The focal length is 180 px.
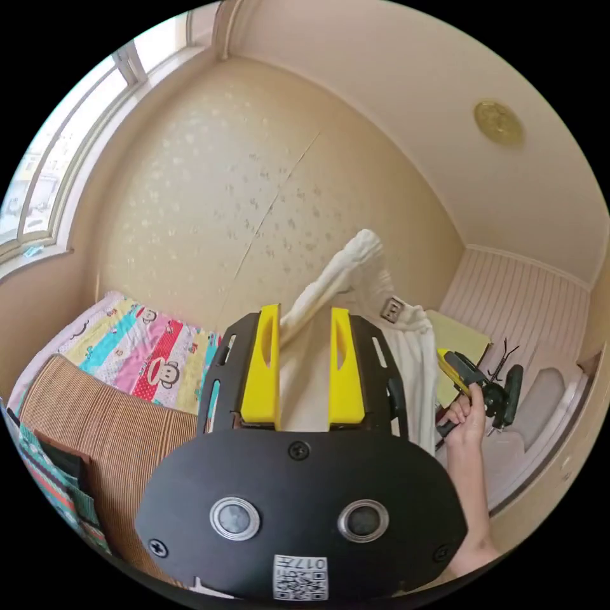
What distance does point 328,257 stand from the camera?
1.670 metres

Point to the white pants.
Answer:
(355, 273)

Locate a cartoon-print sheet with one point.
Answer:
(140, 355)
